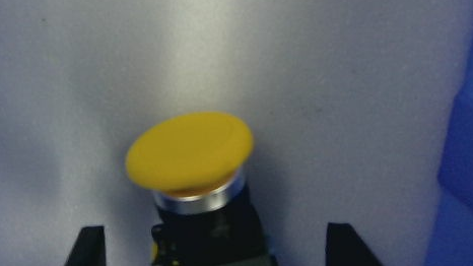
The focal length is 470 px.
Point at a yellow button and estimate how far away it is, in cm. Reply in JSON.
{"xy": [196, 150], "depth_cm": 14.4}
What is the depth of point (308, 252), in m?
0.141
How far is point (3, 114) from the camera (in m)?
0.160
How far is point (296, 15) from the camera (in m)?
0.153
